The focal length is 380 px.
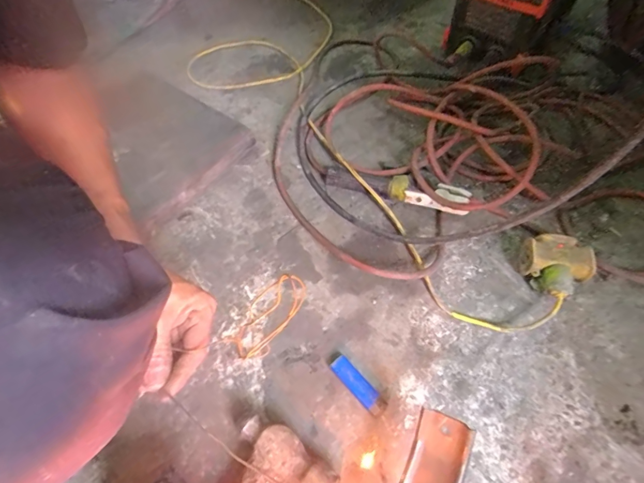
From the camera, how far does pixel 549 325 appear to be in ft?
1.631

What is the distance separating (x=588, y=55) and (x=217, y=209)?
0.844m

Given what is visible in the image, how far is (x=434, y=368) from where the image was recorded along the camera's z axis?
471mm

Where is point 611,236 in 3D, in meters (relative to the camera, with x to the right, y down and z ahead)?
(0.452, -0.008, 0.576)

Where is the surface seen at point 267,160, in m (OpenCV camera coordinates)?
(-0.096, -0.144, 0.672)

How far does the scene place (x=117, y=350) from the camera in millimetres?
147

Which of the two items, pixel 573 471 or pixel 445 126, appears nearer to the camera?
pixel 573 471

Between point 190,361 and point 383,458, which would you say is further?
point 383,458

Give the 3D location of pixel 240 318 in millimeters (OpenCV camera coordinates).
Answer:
(-109, 103, 514)

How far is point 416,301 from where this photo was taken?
0.519m

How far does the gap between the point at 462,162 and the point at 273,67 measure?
44.4 centimetres

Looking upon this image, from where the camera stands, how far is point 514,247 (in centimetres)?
56.9

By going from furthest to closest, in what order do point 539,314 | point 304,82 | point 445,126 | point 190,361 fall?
point 304,82 > point 445,126 > point 539,314 > point 190,361

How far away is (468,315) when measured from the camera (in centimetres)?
50.5

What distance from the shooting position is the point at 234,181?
0.646 meters

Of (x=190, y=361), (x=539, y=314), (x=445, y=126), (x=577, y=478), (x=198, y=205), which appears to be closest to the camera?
(x=190, y=361)

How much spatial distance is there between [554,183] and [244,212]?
1.777 ft

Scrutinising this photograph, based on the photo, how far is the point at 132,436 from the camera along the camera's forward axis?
443 mm

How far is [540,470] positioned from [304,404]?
0.273 meters

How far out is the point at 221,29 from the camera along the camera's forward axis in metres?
0.899

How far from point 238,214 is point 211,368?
0.240m

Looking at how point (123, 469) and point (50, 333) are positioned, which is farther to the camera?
point (123, 469)
